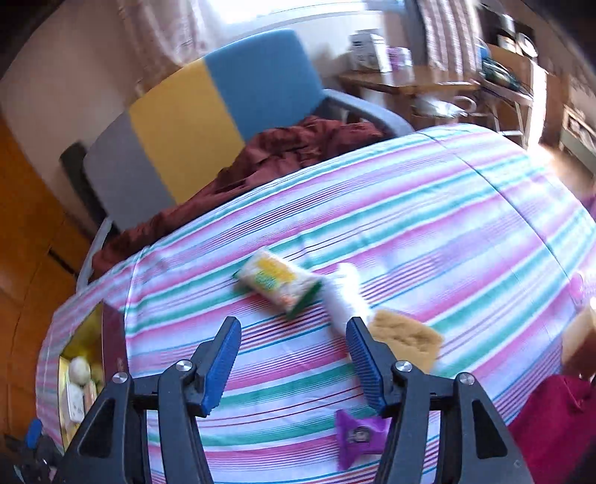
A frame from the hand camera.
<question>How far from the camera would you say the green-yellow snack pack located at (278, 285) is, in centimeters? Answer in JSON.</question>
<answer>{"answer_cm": 24.9}</answer>
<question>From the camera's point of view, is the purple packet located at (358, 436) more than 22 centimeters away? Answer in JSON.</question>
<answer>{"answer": false}</answer>
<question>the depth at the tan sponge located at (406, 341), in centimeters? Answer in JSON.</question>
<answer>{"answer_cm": 15.5}</answer>
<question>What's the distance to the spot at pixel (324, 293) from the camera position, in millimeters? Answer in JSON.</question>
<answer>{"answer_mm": 220}</answer>
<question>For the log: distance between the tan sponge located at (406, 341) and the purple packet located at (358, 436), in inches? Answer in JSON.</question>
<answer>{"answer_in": 3.3}</answer>
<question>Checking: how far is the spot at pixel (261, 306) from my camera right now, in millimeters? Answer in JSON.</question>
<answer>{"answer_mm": 261}</answer>
